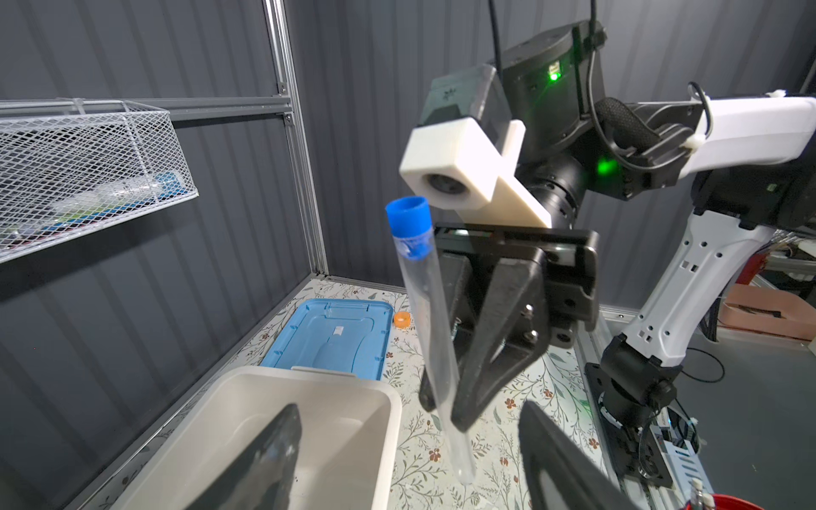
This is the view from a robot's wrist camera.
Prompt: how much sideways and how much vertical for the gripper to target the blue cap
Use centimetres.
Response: 0.1 centimetres right / 5.8 centimetres up

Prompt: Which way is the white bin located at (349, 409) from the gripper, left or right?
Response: Left

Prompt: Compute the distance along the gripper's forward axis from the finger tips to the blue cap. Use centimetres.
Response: About 2.9 centimetres

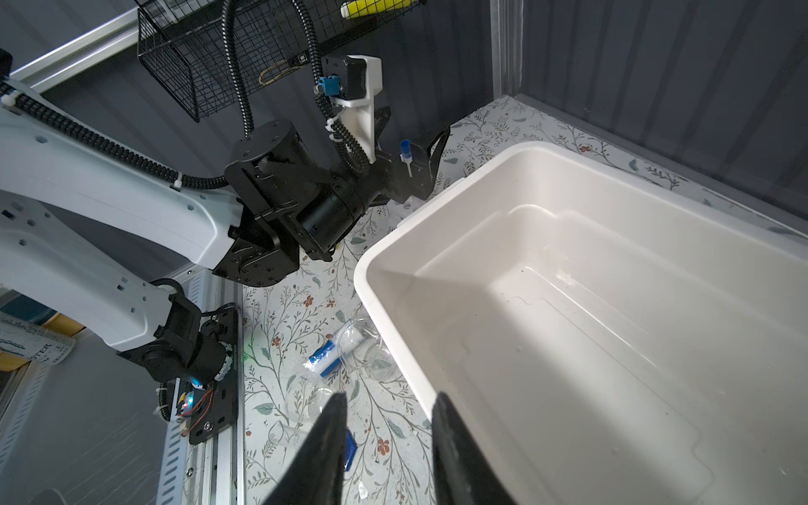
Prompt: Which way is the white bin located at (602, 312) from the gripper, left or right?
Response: Right

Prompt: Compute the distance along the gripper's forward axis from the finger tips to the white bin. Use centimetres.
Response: About 19.0 centimetres

